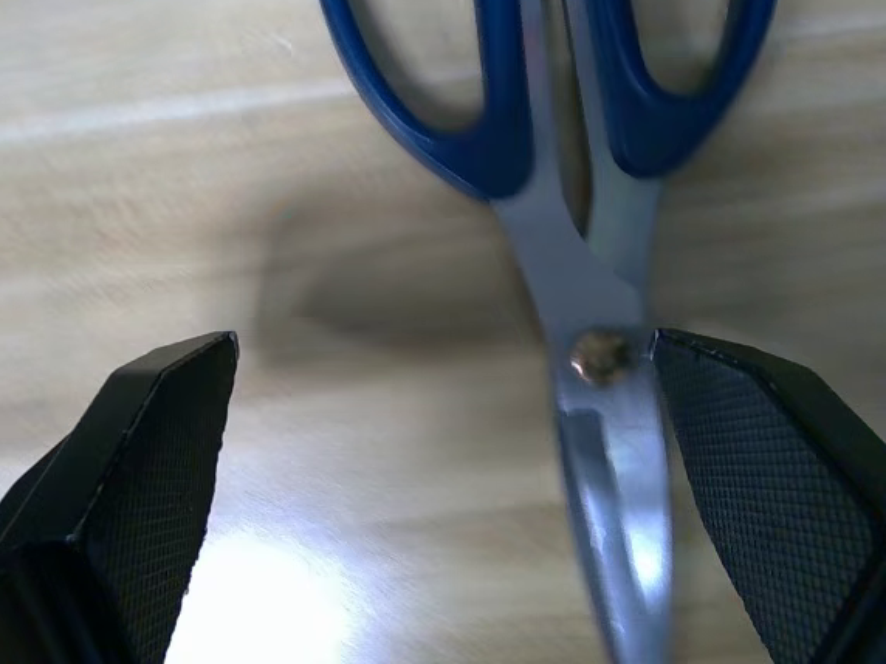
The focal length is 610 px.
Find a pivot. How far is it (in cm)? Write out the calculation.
Position in the image: (601, 356)
Edge pixels: (580, 376), (621, 335)
Span in pixels = sqrt((621 - 580)^2 + (376 - 335)^2) = 58 px
Actual span: about 1.0 cm
Distance from the camera = focal length * actual span / span in pixels = 610 * 1.0 / 58 = 10.5 cm
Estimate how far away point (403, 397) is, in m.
0.115
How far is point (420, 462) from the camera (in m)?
0.115
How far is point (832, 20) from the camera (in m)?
0.110
